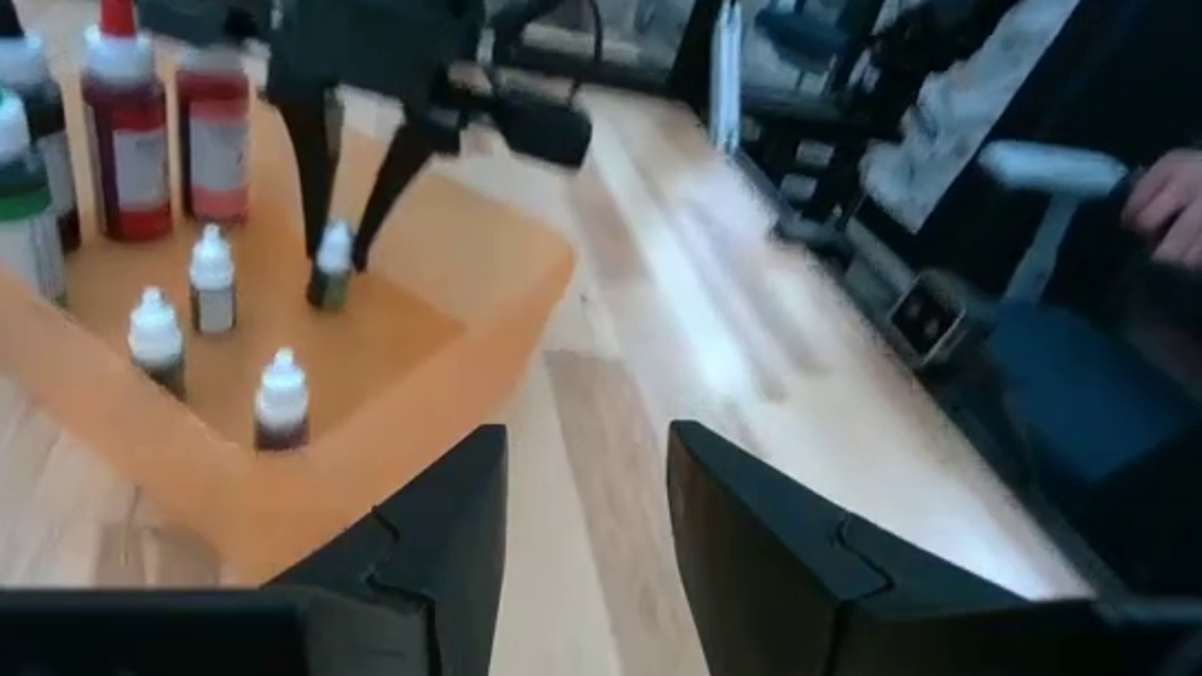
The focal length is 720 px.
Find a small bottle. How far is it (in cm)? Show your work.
Location: (211, 261)
Edges: (207, 226), (216, 334)
Apparent size = sqrt((216 - 207)**2 + (334 - 226)**2) = 108 px
Actual size ~ 4.9 cm
Distance = focal length * actual size / apparent size = 720 * 4.9 / 108 = 32.7 cm
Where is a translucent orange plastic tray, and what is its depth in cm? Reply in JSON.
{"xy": [487, 281], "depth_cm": 36.6}
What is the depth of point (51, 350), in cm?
23.7
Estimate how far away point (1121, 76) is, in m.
1.827
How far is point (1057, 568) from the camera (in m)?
0.332
